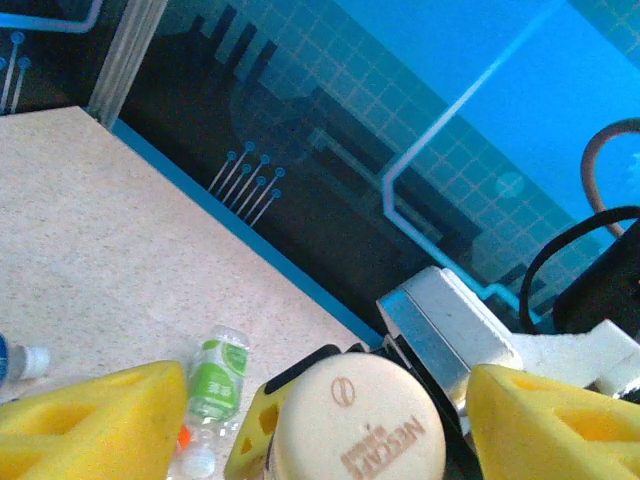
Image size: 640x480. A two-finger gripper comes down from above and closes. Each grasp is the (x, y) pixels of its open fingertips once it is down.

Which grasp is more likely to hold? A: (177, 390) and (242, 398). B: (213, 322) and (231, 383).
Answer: A

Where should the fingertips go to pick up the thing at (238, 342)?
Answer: [[181, 358], [248, 379]]

